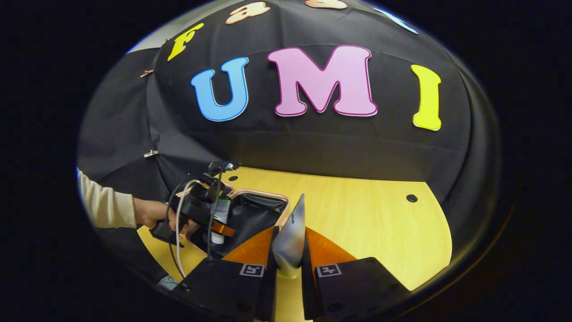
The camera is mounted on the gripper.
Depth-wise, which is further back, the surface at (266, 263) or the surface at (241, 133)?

As for the surface at (266, 263) and the surface at (241, 133), the farther away is the surface at (241, 133).

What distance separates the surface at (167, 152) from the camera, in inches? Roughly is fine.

The surface at (167, 152) is at a depth of 25 inches.

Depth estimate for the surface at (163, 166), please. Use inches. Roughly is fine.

From the viewpoint of this photo, the surface at (163, 166) is 26 inches away.

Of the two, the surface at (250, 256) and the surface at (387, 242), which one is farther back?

In terms of distance to the camera, between the surface at (250, 256) and the surface at (387, 242) the larger belongs to the surface at (387, 242).

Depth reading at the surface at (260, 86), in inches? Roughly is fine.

The surface at (260, 86) is at a depth of 19 inches.

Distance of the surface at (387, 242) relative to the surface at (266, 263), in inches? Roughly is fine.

Between the surface at (266, 263) and the surface at (387, 242), the distance is 16 inches.

